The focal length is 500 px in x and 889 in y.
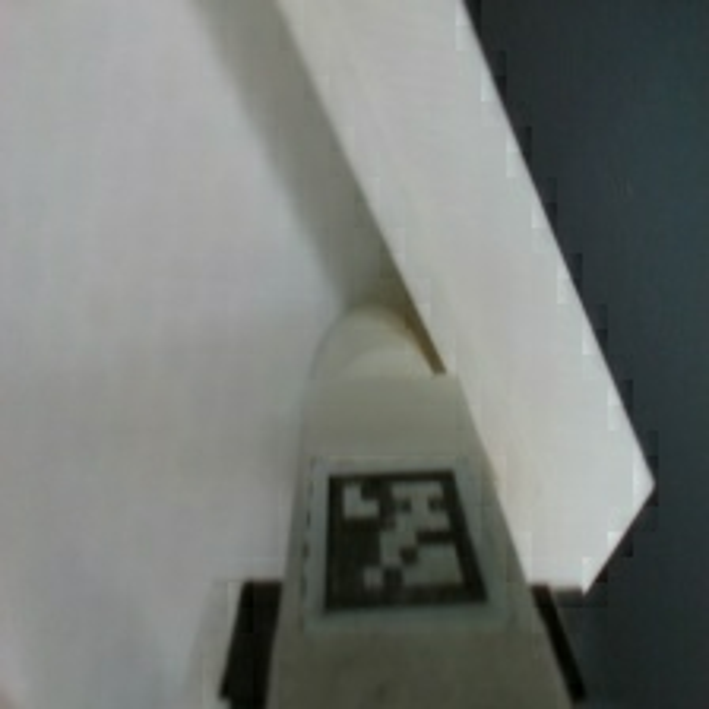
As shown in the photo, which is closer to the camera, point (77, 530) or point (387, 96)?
point (387, 96)

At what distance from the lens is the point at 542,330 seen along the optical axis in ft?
0.355

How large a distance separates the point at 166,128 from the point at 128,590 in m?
0.071

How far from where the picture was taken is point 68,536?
0.133 metres

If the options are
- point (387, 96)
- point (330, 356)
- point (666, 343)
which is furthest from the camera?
point (666, 343)

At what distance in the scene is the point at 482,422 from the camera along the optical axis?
0.110 meters

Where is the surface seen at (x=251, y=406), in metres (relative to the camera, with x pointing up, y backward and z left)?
(-0.009, -0.132, 0.028)

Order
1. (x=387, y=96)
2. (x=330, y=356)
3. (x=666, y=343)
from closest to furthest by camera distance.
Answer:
1. (x=387, y=96)
2. (x=330, y=356)
3. (x=666, y=343)

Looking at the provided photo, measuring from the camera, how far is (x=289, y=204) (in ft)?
0.409

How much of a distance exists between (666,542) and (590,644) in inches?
1.12

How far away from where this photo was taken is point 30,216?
120mm

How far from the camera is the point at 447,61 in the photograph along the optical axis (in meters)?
0.098

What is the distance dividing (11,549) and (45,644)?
0.018 meters

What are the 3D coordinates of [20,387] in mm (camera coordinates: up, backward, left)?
(-6, -126, 85)

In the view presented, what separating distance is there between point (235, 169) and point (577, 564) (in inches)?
3.83

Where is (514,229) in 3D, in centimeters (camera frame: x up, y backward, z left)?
(1.4, -10.4, -3.2)

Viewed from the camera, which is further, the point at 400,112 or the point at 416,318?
the point at 416,318

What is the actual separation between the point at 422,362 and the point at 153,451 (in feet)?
0.236

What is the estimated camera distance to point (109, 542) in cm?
13.4

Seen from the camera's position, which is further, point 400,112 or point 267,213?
point 267,213

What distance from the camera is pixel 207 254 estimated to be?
4.91 inches

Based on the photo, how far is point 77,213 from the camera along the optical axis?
121 mm
